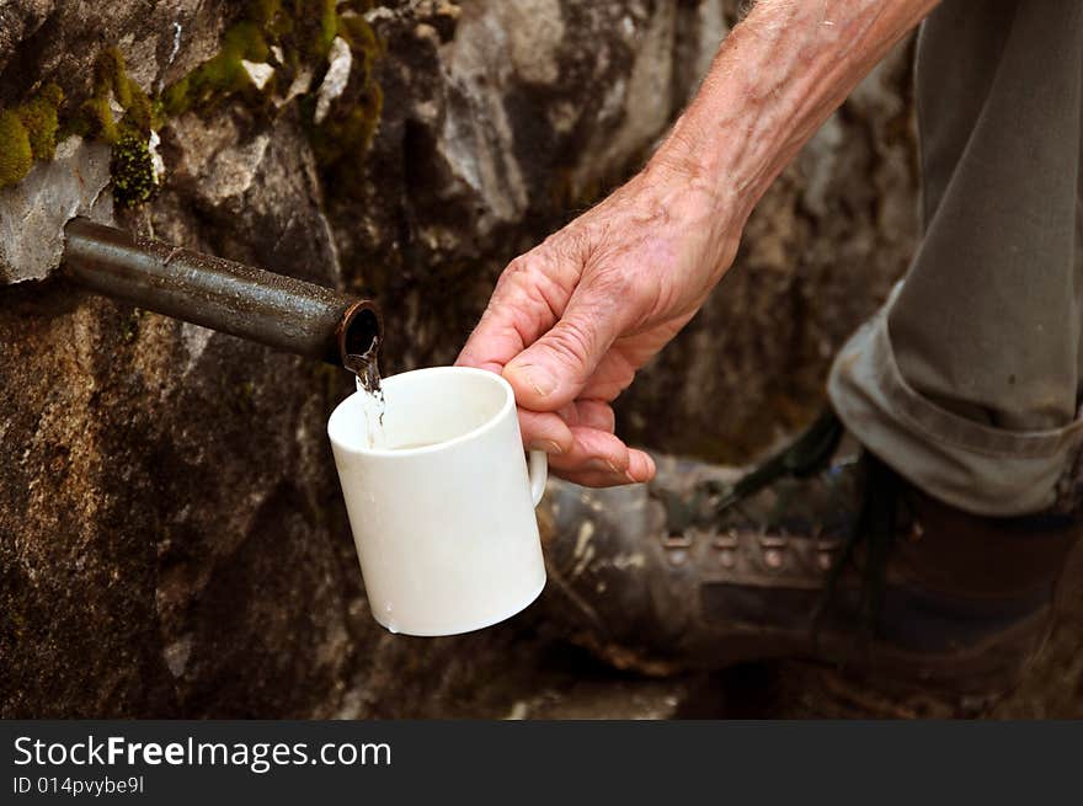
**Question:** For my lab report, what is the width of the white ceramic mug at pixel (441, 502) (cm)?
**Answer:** 8.4 centimeters.

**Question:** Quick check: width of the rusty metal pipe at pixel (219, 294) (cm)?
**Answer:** 2.9 centimeters.

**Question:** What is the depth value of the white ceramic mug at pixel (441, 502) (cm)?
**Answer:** 79.4 centimeters.

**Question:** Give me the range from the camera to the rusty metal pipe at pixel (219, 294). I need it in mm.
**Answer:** 827 millimeters.

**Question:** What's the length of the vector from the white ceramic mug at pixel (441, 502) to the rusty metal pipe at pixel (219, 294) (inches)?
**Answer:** 5.4 inches.

